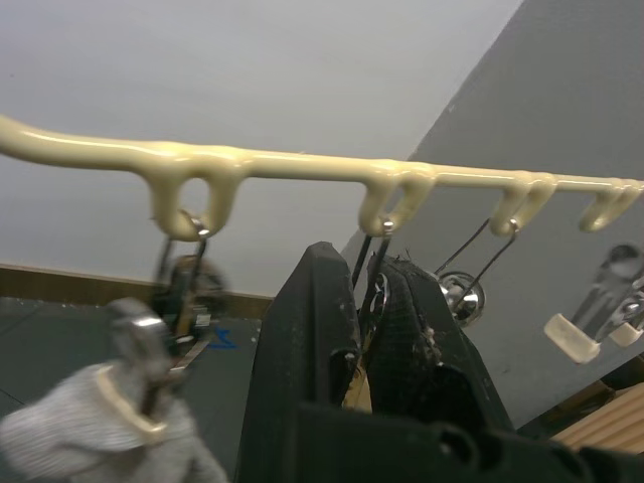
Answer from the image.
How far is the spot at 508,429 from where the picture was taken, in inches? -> 2.3 inches
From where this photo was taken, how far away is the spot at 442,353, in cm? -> 6.6 centimeters
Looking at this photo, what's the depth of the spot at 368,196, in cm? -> 9.6 centimeters
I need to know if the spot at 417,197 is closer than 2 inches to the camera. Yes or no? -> no
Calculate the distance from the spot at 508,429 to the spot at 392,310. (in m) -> 0.029 meters
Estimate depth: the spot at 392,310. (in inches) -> 3.1 inches
